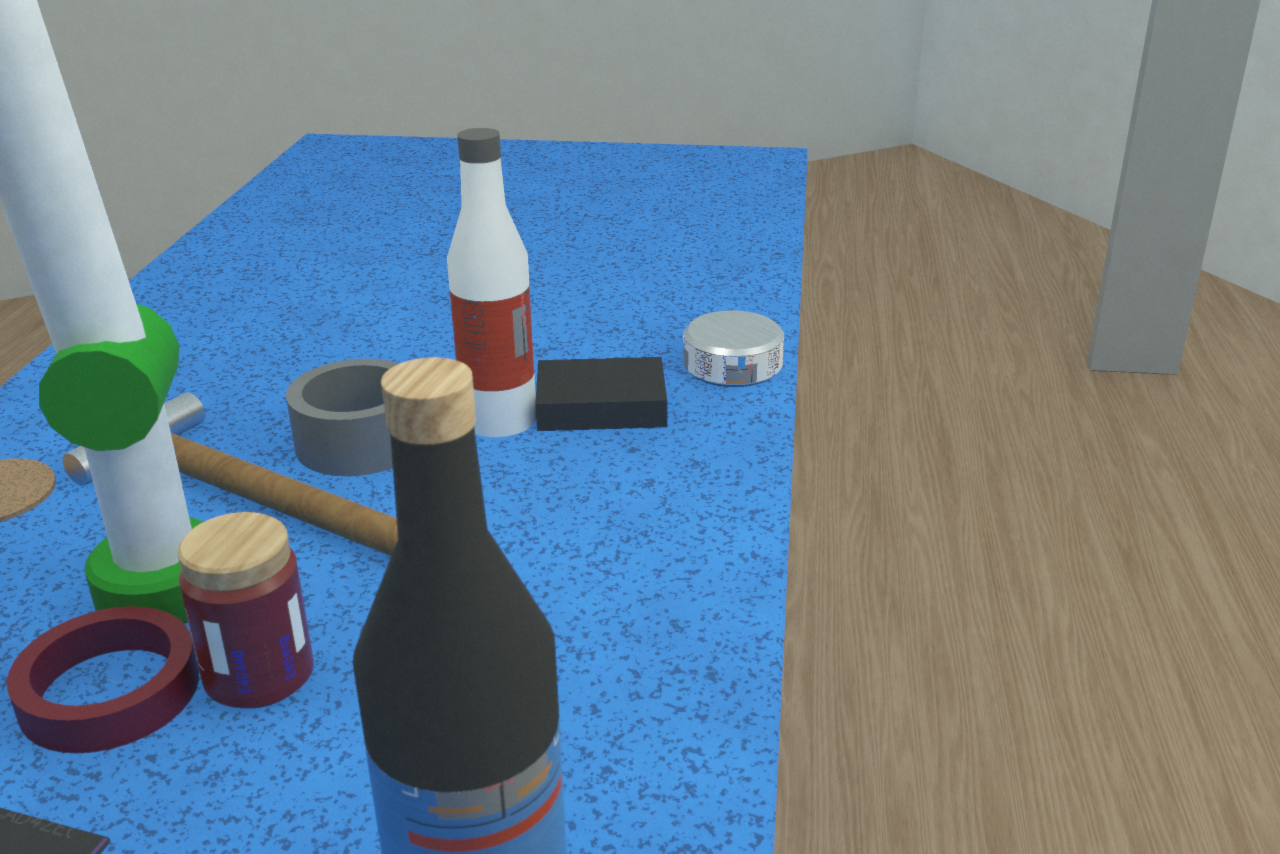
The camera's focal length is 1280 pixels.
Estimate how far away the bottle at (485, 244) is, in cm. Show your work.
Physical span ≈ 23.5 cm
Opposite edges: (478, 128), (499, 436)
Apparent span = √((499 - 478)² + (436 - 128)²) = 309 px
Distance = focal length × physical span / apparent span = 1280 × 23.5 / 309 = 97.3 cm
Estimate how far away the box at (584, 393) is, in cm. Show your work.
Physical span ≈ 10.1 cm
Opposite edges: (536, 395), (665, 392)
Apparent span = √((665 - 536)² + (395 - 392)²) = 129 px
Distance = focal length × physical span / apparent span = 1280 × 10.1 / 129 = 100.2 cm
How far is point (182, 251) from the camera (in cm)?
134.3
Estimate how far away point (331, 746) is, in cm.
70.2
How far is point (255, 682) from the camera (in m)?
0.71
